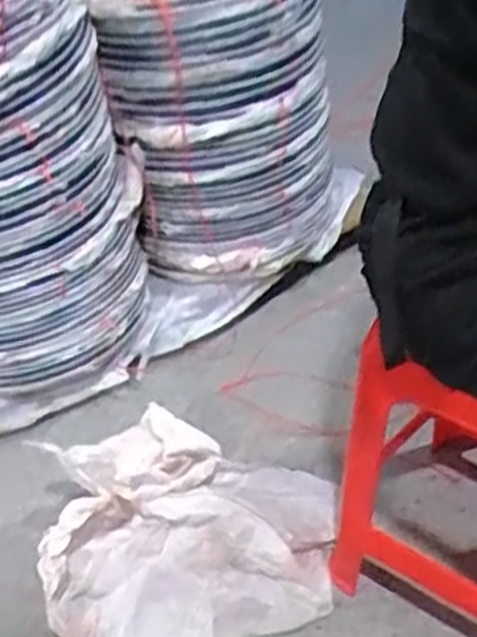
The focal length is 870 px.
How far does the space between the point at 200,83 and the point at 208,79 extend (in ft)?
0.05

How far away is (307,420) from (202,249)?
0.36m

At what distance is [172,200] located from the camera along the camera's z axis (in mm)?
1531

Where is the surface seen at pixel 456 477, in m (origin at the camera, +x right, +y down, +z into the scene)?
(0.354, 0.258, 1.390)

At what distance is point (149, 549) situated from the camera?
4.149ft

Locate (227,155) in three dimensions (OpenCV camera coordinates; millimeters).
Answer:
(-18, -272, 1480)

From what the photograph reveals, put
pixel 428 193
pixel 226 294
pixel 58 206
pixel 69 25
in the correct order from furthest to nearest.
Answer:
pixel 226 294 > pixel 58 206 > pixel 69 25 > pixel 428 193

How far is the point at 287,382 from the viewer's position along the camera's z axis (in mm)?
1603

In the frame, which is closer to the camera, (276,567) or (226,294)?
(276,567)

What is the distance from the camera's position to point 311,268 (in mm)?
1845

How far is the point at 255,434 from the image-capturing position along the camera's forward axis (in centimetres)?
154.0

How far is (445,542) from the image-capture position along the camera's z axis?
4.274ft

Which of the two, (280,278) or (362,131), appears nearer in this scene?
(280,278)

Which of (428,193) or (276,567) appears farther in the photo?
(276,567)

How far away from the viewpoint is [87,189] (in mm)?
1348

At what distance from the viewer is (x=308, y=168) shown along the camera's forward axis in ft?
4.88

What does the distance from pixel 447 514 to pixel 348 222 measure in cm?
68.3

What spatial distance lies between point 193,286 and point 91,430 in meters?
0.34

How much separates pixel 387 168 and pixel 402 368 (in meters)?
0.21

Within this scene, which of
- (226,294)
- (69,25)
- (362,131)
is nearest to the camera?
(69,25)

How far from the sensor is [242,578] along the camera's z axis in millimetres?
1212

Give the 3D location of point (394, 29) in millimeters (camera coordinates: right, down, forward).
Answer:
(317, -584, 1816)

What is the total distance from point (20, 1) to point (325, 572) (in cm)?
86.3
